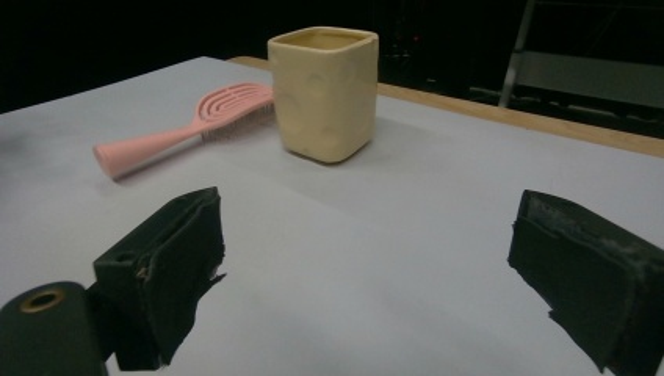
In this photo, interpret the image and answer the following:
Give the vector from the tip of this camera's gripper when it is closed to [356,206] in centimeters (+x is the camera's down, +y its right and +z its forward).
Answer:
(0.9, 1.2, 17.3)

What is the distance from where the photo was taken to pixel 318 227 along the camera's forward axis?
26.6 cm

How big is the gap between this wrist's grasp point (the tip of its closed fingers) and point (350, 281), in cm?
12.4

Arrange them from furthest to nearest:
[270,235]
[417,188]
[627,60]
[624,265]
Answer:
[627,60]
[417,188]
[270,235]
[624,265]

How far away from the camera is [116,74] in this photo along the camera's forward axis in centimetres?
113.1

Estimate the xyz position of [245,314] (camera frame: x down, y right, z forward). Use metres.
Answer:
(0.077, -0.052, 0.206)

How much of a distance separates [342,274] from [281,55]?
7.51 inches

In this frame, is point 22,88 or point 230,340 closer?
point 230,340

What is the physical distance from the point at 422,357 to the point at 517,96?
1.966 meters

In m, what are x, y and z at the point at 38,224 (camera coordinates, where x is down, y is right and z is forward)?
(0.031, -0.242, 0.278)

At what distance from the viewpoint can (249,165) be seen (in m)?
0.342

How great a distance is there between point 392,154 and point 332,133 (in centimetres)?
7.4

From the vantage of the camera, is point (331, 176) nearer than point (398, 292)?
No

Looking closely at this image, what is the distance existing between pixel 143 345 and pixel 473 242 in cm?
23.1

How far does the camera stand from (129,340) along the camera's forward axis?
0.063 m

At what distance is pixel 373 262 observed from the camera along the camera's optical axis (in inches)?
9.28

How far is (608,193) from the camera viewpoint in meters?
0.286

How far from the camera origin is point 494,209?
27.6 centimetres

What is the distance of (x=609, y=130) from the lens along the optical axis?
0.409m

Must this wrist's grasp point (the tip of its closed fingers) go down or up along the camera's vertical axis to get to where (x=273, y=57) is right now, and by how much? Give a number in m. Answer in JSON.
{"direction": "up", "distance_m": 0.121}

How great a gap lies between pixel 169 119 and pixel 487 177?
0.382 m

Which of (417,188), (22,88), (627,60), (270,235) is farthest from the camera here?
(627,60)

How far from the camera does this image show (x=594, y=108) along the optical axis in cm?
173.1

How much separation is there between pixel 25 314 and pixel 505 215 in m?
0.285

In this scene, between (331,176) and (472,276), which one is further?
(331,176)

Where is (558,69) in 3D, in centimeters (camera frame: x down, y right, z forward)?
(-50.7, 97.7, 145.5)

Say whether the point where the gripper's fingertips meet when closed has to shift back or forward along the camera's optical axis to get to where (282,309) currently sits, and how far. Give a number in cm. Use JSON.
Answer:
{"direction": "forward", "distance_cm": 9.5}
